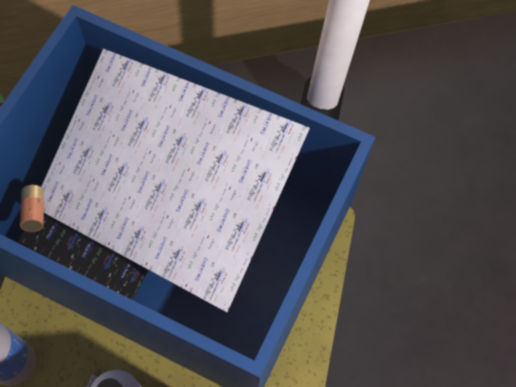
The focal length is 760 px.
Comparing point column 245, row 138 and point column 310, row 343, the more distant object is point column 310, row 343.
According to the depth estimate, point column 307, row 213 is 106.4 centimeters from the camera.
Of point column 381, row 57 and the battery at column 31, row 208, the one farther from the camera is point column 381, row 57.
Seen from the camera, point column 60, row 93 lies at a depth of 97.2 centimeters.
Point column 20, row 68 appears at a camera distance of 140.6 centimeters.
